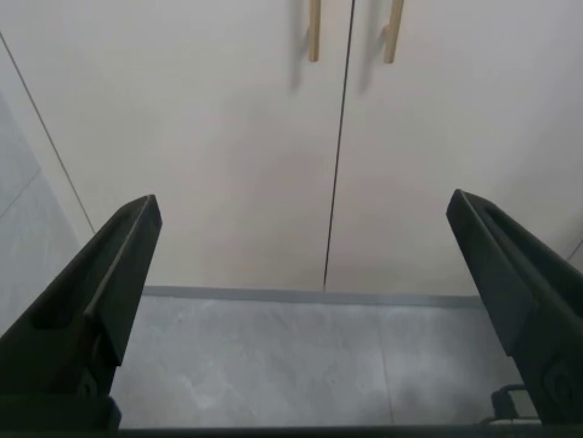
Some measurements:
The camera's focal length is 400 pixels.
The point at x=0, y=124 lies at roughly 50 centimeters from the camera.
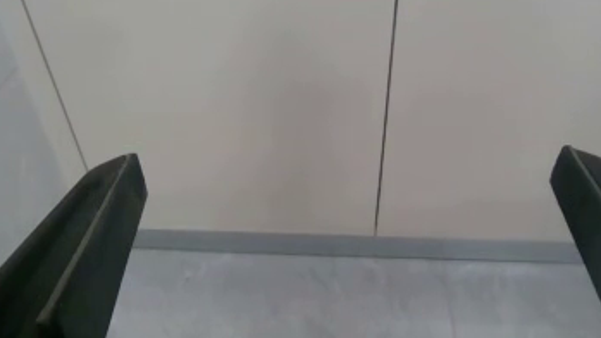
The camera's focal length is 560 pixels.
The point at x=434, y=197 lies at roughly 79 centimeters from the camera.
